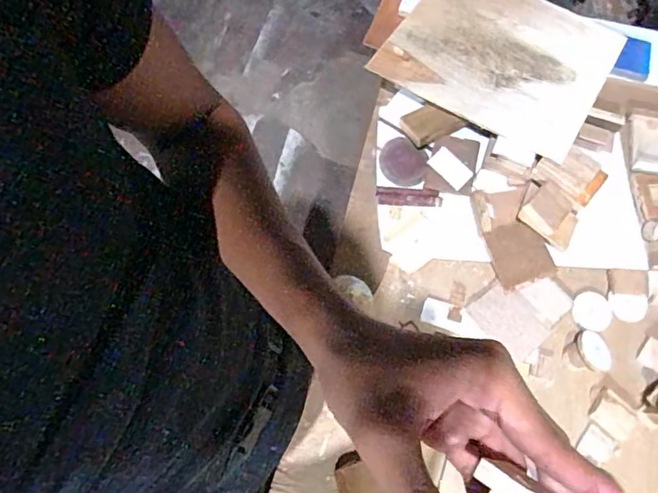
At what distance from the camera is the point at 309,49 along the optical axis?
1.806 m

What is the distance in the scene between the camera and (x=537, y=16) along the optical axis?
0.803 m

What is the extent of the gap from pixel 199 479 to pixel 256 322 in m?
0.120

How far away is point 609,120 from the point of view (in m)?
0.764

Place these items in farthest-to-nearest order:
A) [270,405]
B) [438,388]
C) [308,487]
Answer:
[308,487]
[270,405]
[438,388]

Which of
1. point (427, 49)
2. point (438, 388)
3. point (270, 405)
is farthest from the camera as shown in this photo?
point (427, 49)

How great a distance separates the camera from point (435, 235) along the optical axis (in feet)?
2.472

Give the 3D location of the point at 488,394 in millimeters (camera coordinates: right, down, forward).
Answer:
(76, 69, 235)

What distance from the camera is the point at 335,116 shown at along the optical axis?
1768mm

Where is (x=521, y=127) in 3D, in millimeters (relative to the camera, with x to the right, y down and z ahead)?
(298, -186, 741)

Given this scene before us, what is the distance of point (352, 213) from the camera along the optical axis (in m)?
0.774

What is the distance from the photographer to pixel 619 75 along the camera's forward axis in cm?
79.5

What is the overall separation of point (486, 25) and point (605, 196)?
0.348 meters

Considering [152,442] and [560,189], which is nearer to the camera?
[152,442]

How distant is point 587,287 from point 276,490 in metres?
0.507

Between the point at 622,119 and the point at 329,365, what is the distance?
0.750m

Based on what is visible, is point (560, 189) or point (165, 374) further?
point (560, 189)

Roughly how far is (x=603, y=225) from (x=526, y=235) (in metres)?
0.140

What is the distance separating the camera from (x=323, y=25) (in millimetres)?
1825

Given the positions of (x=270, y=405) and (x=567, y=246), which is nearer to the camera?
(x=270, y=405)

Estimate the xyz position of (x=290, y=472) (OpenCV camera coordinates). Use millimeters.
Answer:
(-45, 284, 673)

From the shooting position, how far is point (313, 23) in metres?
1.832
